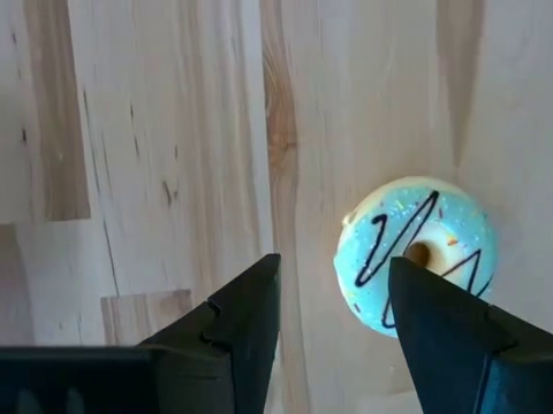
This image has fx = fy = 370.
Q: How far forward, along the gripper's axis, is the blue-iced donut at column 417, row 213 from the tips of the jaws in metres? Format: JSON
A: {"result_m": 0.074}
Q: Do I correct left or right to get aligned with the blue-iced donut at column 417, row 213? Format: JSON
A: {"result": "right"}
